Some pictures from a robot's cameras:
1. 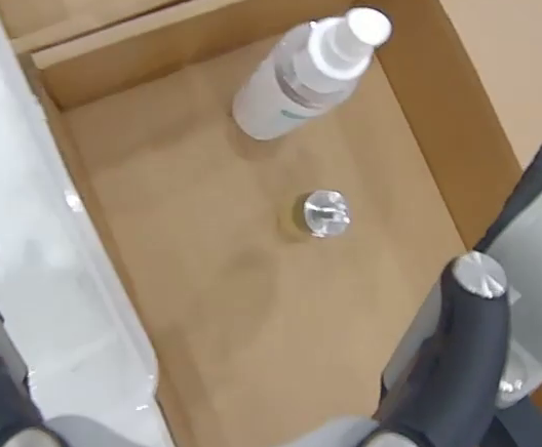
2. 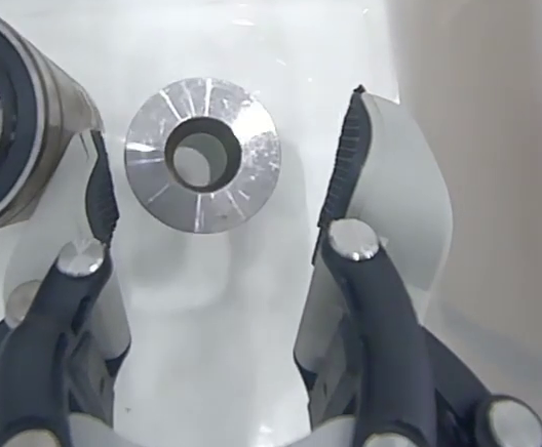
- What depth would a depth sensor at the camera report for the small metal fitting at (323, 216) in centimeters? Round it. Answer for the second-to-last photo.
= 26
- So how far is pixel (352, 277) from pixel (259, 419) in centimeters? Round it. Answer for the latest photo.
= 11
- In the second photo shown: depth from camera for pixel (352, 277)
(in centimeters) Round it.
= 9
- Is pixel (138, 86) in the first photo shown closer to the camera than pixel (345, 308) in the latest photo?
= No
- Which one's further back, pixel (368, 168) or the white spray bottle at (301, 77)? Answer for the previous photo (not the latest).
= pixel (368, 168)
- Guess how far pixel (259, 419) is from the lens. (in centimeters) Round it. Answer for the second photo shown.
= 18
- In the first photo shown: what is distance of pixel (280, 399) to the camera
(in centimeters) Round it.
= 30
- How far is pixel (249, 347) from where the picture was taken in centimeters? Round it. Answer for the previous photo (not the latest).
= 29
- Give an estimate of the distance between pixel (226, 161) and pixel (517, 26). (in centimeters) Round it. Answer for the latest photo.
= 8
